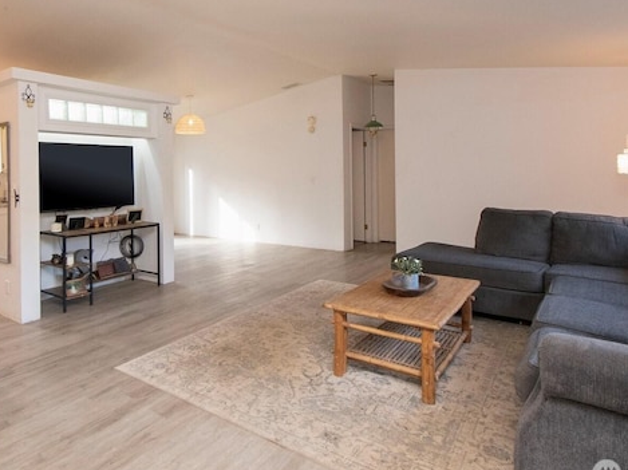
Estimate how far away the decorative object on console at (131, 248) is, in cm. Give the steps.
Edge pixels: (119, 246), (144, 246)
Physical size ≈ 30.3 cm
Size in the image = 144 − 119 = 25 px
Focal length ≈ 440 px
Depth = focal length × physical size ÷ size in the image = 440 × 30.3 ÷ 25 = 533.3 cm
